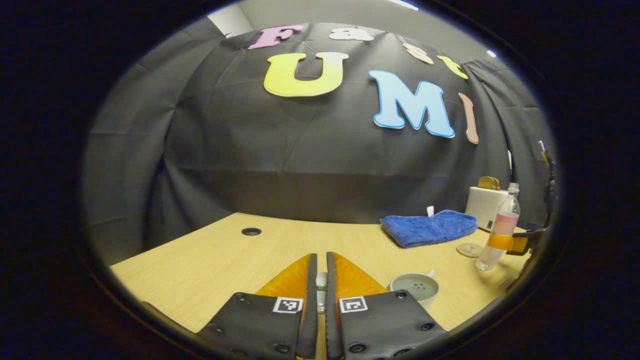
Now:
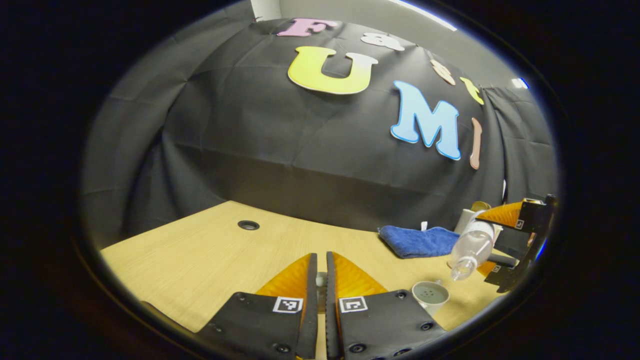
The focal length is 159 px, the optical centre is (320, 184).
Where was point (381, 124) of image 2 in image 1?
[364, 116]
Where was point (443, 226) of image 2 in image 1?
[452, 208]
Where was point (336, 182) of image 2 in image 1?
[329, 181]
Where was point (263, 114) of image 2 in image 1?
[249, 128]
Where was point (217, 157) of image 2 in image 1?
[216, 175]
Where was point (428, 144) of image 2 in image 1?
[416, 126]
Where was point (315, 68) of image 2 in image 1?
[288, 75]
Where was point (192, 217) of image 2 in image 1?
[201, 230]
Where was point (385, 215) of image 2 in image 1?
[388, 205]
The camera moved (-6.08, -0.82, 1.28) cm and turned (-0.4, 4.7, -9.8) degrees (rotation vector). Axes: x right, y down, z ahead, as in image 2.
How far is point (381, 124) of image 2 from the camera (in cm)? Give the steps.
Same point in image 1: (364, 116)
Lens distortion: too large to triangulate
Estimated depth: about 49.3 cm
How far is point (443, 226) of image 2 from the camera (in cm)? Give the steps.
Same point in image 1: (452, 208)
Lens distortion: too large to triangulate
Estimated depth: about 53.9 cm
